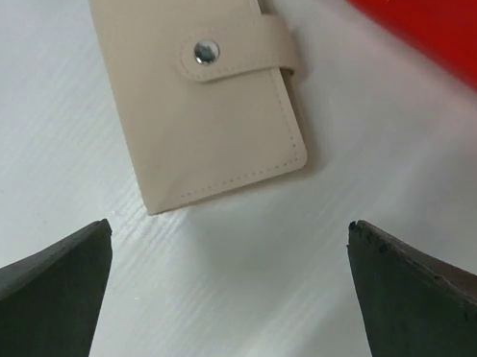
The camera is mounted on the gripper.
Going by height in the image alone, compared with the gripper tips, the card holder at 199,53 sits higher.
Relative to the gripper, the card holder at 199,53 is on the left.
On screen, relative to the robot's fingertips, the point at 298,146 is higher.
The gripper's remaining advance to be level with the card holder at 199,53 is 6.6 centimeters.
